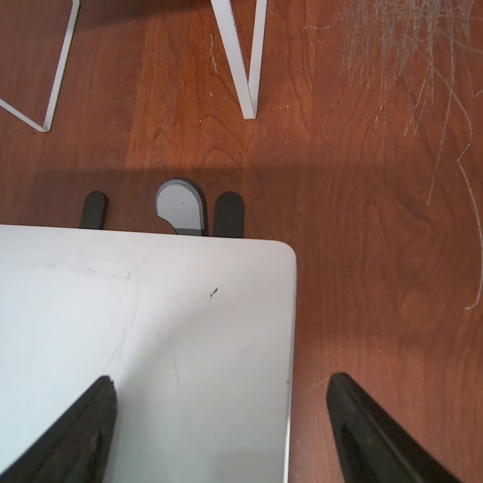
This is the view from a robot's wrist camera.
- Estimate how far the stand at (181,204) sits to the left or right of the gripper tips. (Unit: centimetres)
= left 2.8
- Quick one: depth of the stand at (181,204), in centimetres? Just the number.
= 16.0
